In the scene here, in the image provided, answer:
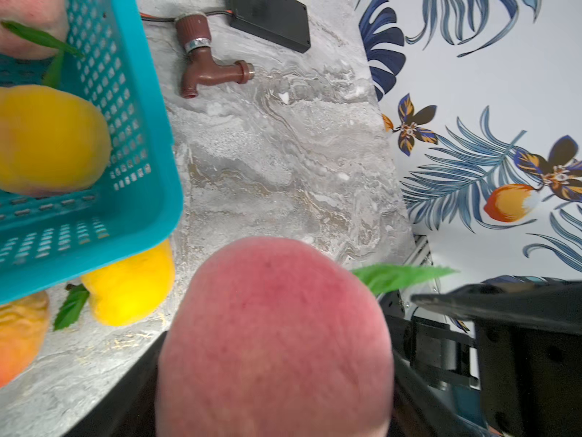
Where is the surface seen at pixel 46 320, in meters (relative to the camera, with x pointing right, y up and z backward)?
(-0.179, -0.070, -0.167)

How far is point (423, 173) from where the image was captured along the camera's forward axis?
64.1 cm

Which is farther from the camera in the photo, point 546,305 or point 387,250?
point 387,250

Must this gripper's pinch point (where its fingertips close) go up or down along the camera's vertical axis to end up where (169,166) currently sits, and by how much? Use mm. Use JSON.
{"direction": "up", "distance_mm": 81}

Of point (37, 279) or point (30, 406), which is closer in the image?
point (37, 279)

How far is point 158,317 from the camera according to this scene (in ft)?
0.826

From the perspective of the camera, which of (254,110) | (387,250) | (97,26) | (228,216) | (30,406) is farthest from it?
(387,250)

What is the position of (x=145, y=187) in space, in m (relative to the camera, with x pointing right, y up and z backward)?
(-0.114, 0.023, -0.181)

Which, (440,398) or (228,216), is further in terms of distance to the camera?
(228,216)

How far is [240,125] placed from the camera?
32.7 centimetres

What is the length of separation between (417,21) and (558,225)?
475 mm

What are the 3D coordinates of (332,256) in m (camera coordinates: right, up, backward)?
(0.070, -0.061, -0.439)

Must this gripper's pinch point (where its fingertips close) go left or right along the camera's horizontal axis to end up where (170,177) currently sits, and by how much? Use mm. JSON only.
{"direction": "left", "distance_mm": 79}

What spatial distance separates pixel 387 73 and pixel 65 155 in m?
0.673

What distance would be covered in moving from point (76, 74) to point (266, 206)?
0.242 metres

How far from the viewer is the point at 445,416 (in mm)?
70

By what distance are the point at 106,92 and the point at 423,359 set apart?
0.514 meters

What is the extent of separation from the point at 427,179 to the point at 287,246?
2.148 feet

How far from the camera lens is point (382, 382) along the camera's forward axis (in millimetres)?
77

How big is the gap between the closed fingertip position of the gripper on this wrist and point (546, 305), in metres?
0.144

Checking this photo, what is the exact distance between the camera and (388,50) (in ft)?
1.941

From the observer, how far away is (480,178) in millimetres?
565

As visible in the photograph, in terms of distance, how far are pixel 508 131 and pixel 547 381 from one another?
0.524 metres

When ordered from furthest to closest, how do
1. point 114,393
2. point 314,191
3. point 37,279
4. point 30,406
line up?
point 314,191 > point 30,406 > point 37,279 > point 114,393

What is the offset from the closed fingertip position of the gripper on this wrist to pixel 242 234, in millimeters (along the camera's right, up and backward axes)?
(-58, 27, -226)

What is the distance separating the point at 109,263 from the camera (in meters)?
0.143

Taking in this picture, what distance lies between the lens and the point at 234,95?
1.057ft
